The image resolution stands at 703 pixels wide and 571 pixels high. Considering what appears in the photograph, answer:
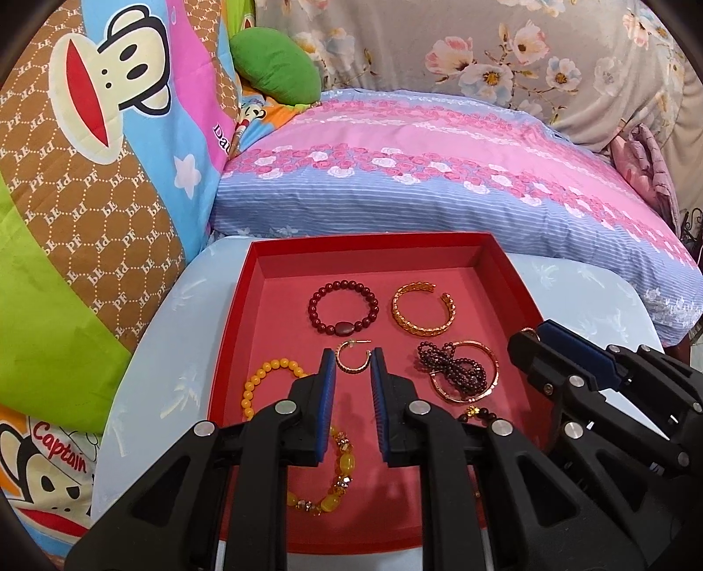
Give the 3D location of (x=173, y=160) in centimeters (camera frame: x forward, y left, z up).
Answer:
(25.1, 21.7, 15.1)

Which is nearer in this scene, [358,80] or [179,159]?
[179,159]

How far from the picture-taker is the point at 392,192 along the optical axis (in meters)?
0.33

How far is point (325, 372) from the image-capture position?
0.333 ft

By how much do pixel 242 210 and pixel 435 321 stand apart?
0.31 metres

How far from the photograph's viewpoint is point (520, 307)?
20.1cm

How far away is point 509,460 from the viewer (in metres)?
0.05

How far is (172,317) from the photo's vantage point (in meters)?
0.24

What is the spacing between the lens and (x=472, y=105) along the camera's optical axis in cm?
75.3

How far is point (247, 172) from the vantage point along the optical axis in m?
0.38

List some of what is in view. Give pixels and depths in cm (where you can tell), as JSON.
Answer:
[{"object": "small gold hoop earring", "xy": [352, 357]}, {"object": "dark red bead bracelet", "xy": [343, 312]}, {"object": "red tray", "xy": [233, 316], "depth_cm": 18.9}, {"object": "yellow bead bracelet", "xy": [268, 374]}, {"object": "gold cuff", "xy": [423, 310], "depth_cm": 24.4}]

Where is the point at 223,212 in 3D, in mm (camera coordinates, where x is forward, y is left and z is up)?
(376, 198, 113)

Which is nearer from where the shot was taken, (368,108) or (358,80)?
(368,108)

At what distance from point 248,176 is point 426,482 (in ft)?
1.36

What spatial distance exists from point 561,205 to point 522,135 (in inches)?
18.50

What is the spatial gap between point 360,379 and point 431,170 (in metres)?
0.32

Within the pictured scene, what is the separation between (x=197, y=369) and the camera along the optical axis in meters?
0.20

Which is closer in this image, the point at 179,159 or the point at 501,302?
the point at 501,302
